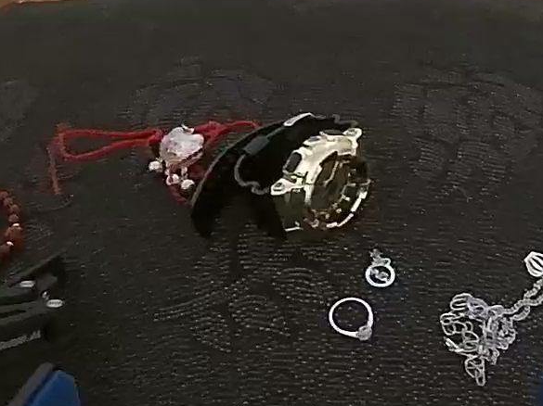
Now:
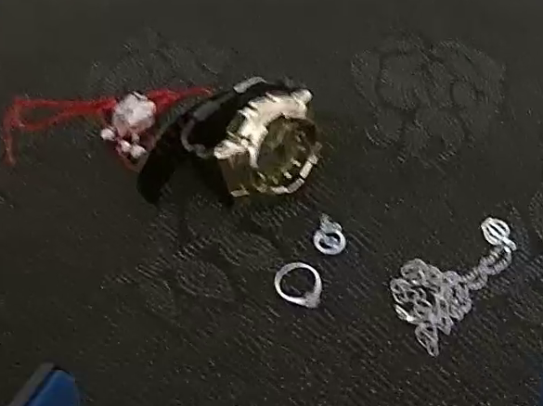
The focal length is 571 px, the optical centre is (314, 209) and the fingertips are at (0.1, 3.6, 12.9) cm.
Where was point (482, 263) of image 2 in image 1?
[525, 295]
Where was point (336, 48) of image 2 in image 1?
[379, 80]
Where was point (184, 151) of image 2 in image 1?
[236, 185]
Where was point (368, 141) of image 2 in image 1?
[413, 174]
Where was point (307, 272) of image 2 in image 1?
[359, 306]
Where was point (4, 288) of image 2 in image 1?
[56, 319]
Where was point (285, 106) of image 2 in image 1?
[338, 144]
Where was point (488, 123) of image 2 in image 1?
[528, 156]
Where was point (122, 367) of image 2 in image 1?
[179, 399]
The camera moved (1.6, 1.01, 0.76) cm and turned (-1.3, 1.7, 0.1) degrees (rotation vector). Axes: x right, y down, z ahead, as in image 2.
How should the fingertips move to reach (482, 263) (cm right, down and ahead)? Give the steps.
In image 1: (525, 295)
Lens distortion: too large to triangulate
Estimated depth ≈ 24.7 cm
Right of the camera ≈ 7.5 cm
Down from the camera ≈ 2.4 cm
Offset = (right, down, depth) - fingertips = (7.5, 2.4, 24.7) - (0.1, 3.6, 12.9) = (7.4, -1.2, 11.8) cm
Would the fingertips close on that exact spot? no
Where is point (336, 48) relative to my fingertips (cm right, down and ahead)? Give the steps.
In image 1: (379, 80)
Lens distortion: small
Without the rotation = (379, 80) rotated by (1.3, -1.7, -0.1) degrees = (362, 67)
Parallax in x = 362 - 336 = 26 px
Pixels from centre = 362 - 314 = 48 px
Depth = (focal length * move right - pixels from centre * move ahead) / parallax = (571 * 1.6 - 48 * 0.76) / 26 = (913.6 - 36.48) / 26 = 877.12 / 26 = 33.7 cm
Right of the camera ≈ 1.3 cm
Down from the camera ≈ -9.8 cm
Offset = (right, down, depth) - fingertips = (1.3, -9.8, 33.7) - (0.1, 3.6, 12.9) = (1.2, -13.4, 20.8) cm
Would the fingertips close on that exact spot? no
